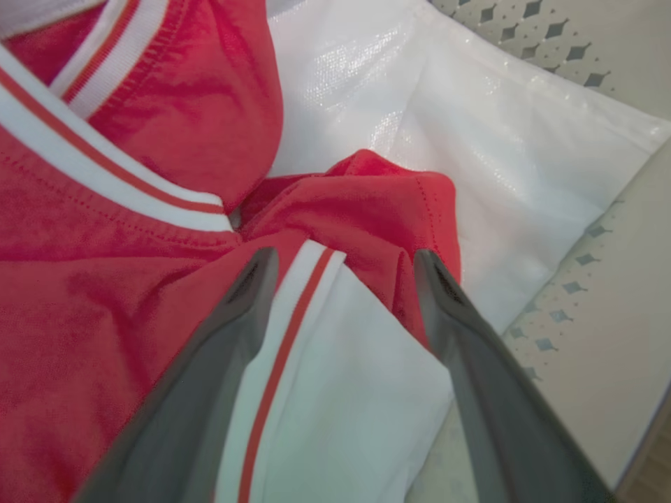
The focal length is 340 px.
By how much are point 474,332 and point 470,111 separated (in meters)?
0.116

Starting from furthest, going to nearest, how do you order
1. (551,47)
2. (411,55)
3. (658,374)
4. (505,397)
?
(411,55) → (551,47) → (658,374) → (505,397)

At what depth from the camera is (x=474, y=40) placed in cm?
15.0

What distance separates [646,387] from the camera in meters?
0.095

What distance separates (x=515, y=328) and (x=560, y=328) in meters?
0.021

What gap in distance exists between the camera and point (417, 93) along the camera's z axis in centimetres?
15.6

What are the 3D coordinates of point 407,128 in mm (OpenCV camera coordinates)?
(35, -59, 158)

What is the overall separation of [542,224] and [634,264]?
0.038 meters

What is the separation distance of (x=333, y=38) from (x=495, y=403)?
165mm

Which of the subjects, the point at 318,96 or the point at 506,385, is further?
the point at 318,96

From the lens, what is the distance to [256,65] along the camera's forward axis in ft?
0.420

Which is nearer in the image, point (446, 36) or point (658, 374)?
point (658, 374)

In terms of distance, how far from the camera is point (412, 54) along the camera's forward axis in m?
0.155

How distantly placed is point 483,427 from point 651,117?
0.452 ft

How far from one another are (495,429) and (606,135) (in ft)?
0.442

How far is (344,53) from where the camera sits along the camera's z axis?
0.519 ft

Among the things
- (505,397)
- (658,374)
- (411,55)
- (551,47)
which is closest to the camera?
(505,397)

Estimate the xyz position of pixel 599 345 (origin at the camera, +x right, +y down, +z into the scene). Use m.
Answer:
(0.090, 0.032, 0.113)

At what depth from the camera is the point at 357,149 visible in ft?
0.517

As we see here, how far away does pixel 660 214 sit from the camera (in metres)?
0.115

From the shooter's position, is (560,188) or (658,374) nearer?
(658,374)

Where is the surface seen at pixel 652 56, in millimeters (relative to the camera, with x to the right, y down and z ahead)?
(114, -70, 112)

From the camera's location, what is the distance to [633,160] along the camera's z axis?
0.419 ft
